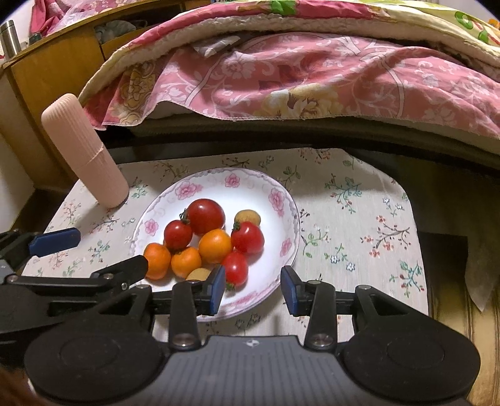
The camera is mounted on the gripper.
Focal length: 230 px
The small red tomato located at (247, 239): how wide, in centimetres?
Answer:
roughly 3.1 cm
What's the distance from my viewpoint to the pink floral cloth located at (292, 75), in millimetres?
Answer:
roughly 216 mm
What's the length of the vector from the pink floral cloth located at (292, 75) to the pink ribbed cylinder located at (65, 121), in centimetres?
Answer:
roughly 27.2 cm
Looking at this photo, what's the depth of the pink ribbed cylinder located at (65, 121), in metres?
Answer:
roughly 0.195 m
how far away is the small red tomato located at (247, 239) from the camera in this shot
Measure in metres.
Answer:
roughly 0.215 m
